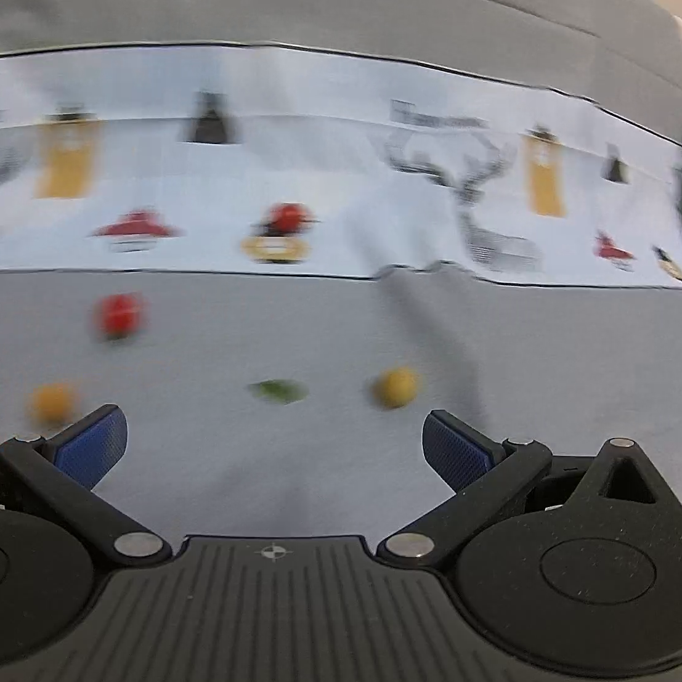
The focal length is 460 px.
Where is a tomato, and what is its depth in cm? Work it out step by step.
Pixel: (121, 315)
Opposite edges: (120, 294), (120, 340)
Size in pixels = 340 - 294 = 46 px
Physical size: about 3.5 cm
Distance = focal length * physical size / size in pixels = 460 * 3.5 / 46 = 35.0 cm
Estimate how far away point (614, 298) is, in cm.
43.5
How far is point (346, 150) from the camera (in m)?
0.525
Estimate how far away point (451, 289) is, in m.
0.390
